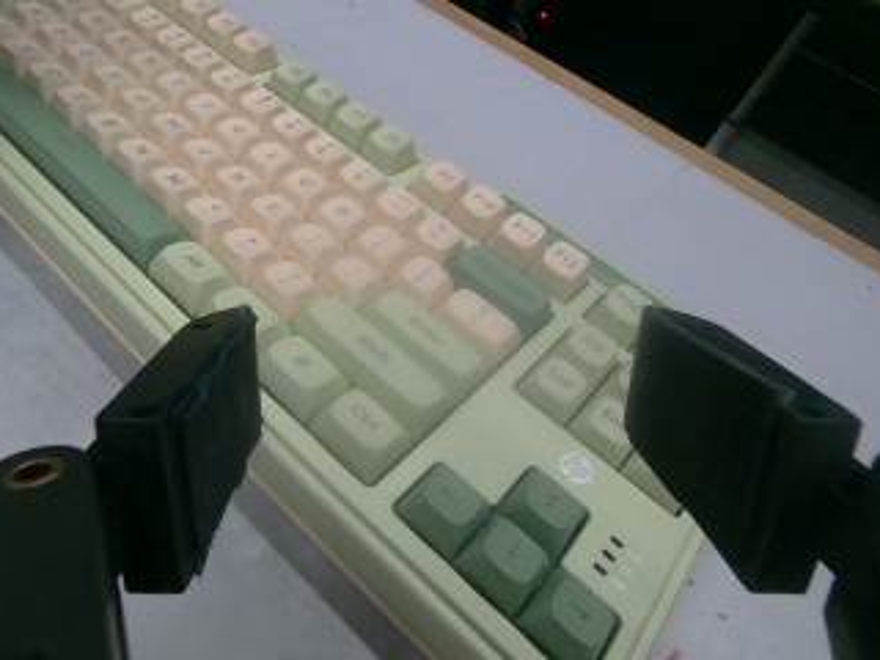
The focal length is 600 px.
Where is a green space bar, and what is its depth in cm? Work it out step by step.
Position in the image: (114, 202)
Edge pixels: (47, 178), (84, 141)
Span in the image = √((84 - 47)² + (178 - 141)²) = 52 px
Actual span ≈ 1.7 cm
Depth = focal length × actual span / span in the image = 600 × 1.7 / 52 = 19.6 cm
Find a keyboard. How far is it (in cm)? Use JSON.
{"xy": [210, 185], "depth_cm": 20.7}
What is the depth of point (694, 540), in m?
0.162
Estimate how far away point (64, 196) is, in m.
0.195
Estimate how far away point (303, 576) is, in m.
0.152
